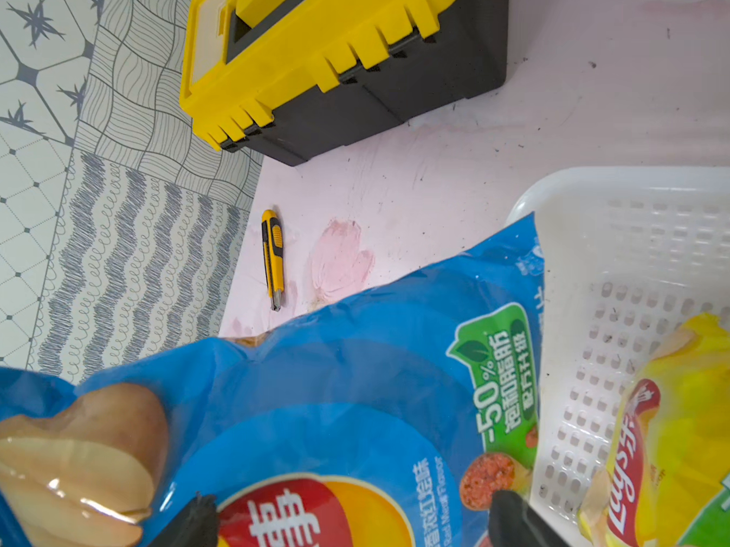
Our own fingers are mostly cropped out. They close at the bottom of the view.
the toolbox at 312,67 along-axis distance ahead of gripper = 31.4 centimeters
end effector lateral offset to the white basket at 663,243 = 19.8 centimeters right
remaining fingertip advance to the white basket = 16.2 centimeters
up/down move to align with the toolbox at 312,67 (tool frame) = 12.0 centimeters up
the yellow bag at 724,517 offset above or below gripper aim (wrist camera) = 2.5 centimeters down
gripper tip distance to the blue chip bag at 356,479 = 2.0 centimeters
